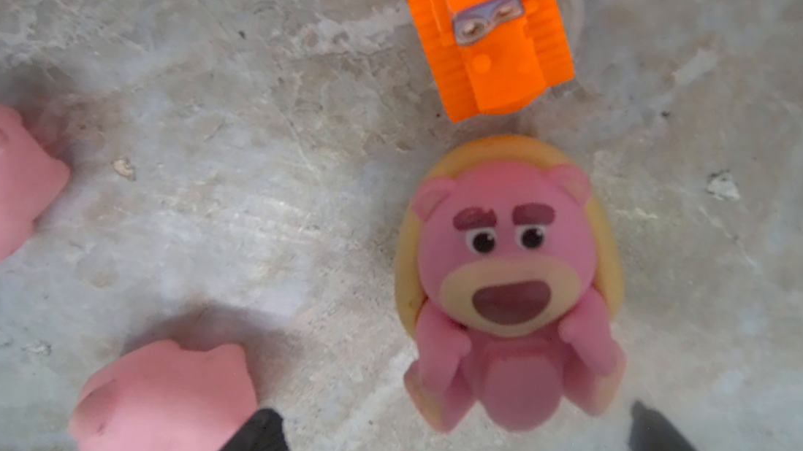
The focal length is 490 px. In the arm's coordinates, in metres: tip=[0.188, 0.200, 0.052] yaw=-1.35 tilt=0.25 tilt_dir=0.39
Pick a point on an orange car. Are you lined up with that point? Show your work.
Orange car: at (482, 1)
Where the gripper would land: (453, 399)
Gap right in the image ~ 0.004 m
Gap up in the image ~ 0.075 m
Image right, in the arm's axes = (cos(yaw), sin(yaw)) = (cos(-1.35), sin(-1.35)) = (0.219, -0.976)
Image up, in the arm's axes = (-sin(yaw), cos(yaw)) = (0.976, 0.219)
Move = gap right * image right + gap up * image up = 0.004 * (0.219, -0.976) + 0.075 * (0.976, 0.219) = (0.074, 0.013) m
Goal = tip + move = (0.188, 0.200) + (0.074, 0.013) = (0.262, 0.213) m
Length of the move = sqrt(0.074**2 + 0.013**2) = 0.075 m
Lined up (within 0.02 m)? 0.075 >= 0.02, so no
